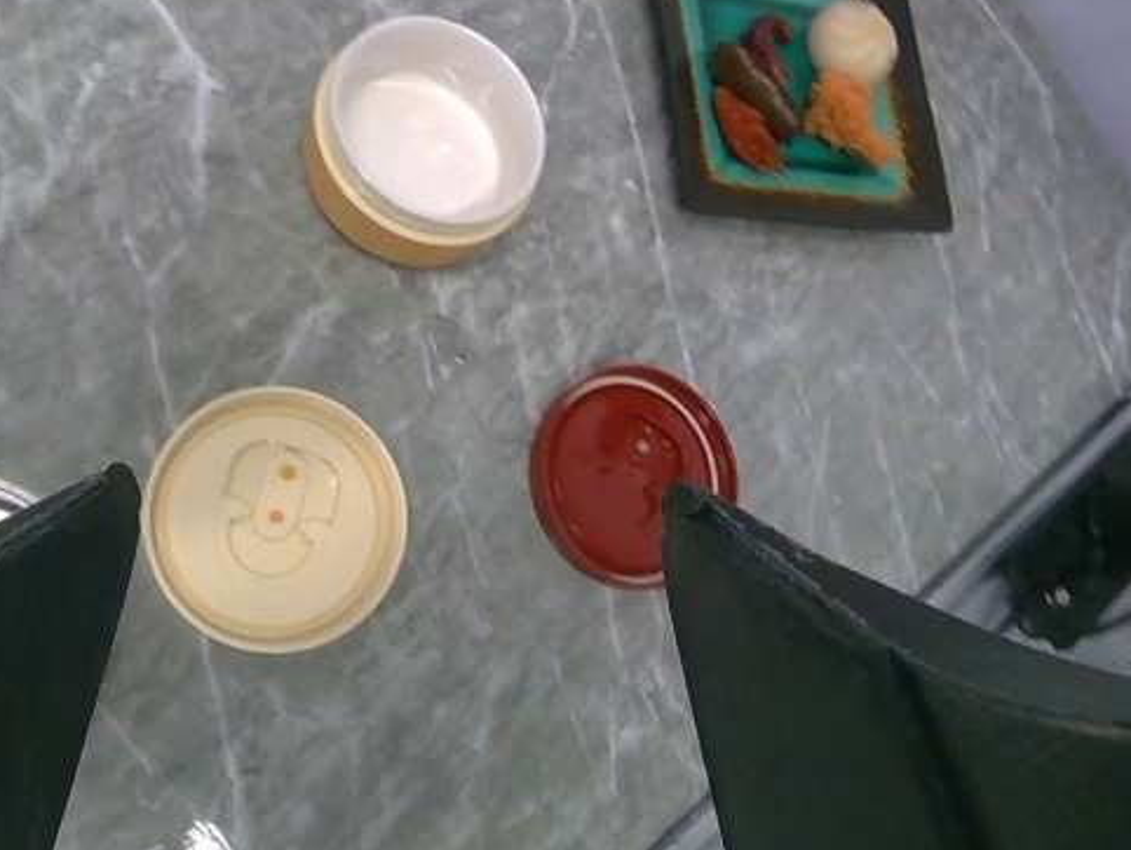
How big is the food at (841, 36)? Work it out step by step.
Physical size ≈ 5.7 cm
Edges: (810, 30), (898, 49)
Size in the image = √((898 − 810)² + (49 − 30)²) = 90 px
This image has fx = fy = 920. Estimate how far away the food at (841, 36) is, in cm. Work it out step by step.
Depth = focal length × physical size ÷ size in the image = 920 × 5.7 ÷ 90 = 58.3 cm
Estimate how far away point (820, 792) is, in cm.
8.8
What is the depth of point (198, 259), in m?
0.44
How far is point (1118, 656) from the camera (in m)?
0.58
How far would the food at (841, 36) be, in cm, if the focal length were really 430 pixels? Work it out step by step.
Depth = focal length × physical size ÷ size in the image = 430 × 5.7 ÷ 90 = 27.2 cm
